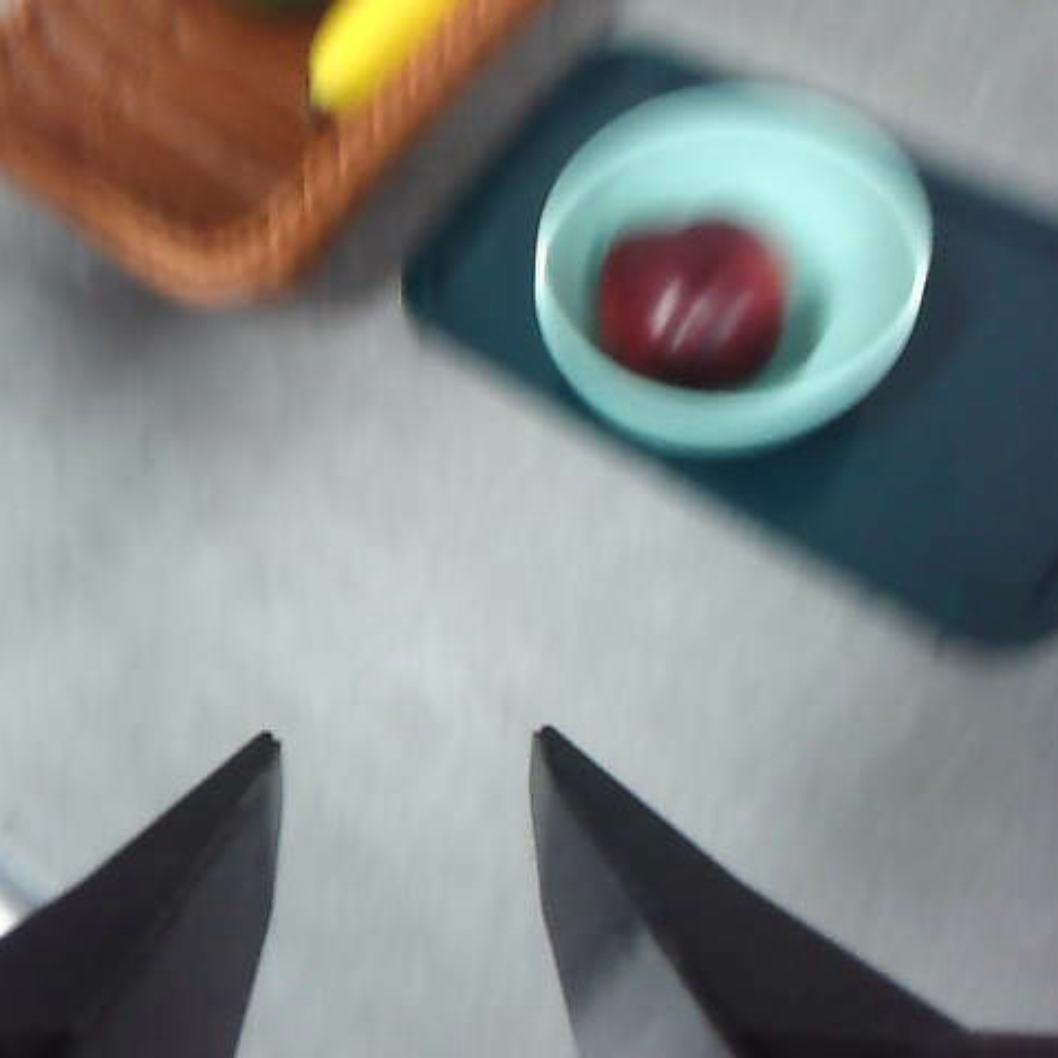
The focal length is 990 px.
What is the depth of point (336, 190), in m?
0.359
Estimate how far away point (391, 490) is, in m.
0.378
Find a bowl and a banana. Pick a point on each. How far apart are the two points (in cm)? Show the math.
Bowl: pixel (772, 159), depth ~ 33.8 cm
Banana: pixel (366, 38), depth ~ 38.5 cm
Difference in the image plane ~ 15.3 cm
Depth difference = 38.5 - 33.8 = 4.7 cm
Total distance = sqrt(difference in the image plane**2 + depth difference**2) = sqrt(15.3**2 + 4.7**2) = 16.0 cm
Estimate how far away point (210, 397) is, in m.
0.408
